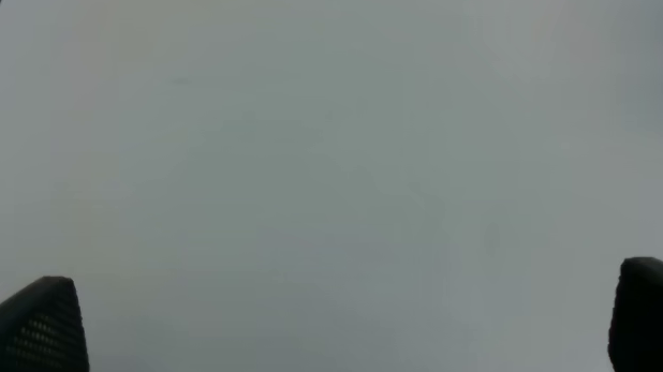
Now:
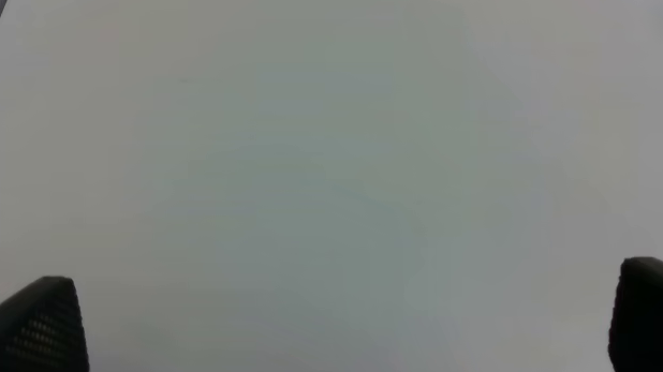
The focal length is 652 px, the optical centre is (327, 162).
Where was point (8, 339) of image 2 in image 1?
on the gripper
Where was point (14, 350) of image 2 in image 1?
on the gripper
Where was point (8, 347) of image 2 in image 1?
on the gripper
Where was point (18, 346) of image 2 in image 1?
on the gripper
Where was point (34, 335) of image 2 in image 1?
on the gripper
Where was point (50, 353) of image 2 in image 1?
on the gripper
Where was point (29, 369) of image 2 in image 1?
on the gripper
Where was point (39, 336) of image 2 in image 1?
on the gripper
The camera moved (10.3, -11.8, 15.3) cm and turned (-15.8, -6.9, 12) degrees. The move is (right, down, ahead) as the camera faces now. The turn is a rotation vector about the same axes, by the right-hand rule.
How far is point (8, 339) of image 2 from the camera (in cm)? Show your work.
In image 1: it moves with the camera, so can't triangulate
Depth by eye ≈ 9.5 cm
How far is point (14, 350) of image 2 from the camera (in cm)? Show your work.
In image 1: it moves with the camera, so can't triangulate
Depth by eye ≈ 9.7 cm
